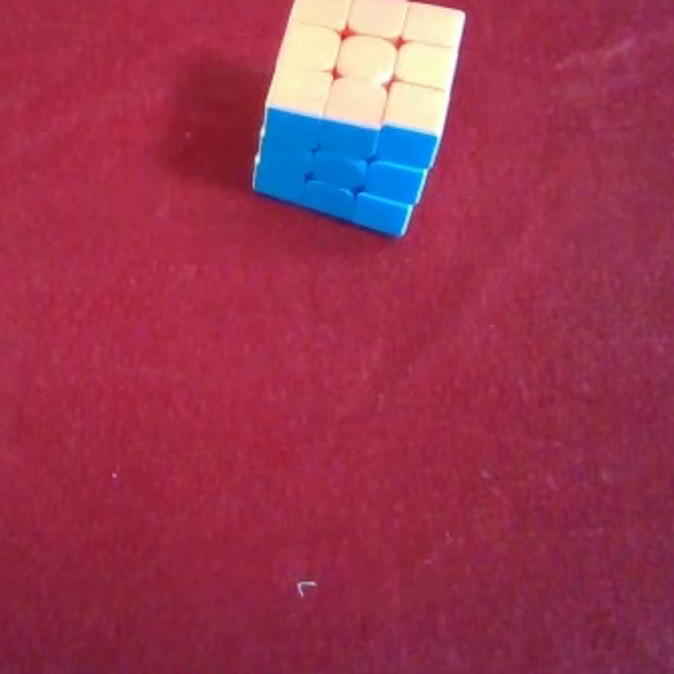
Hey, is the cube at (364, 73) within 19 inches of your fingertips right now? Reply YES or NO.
YES.
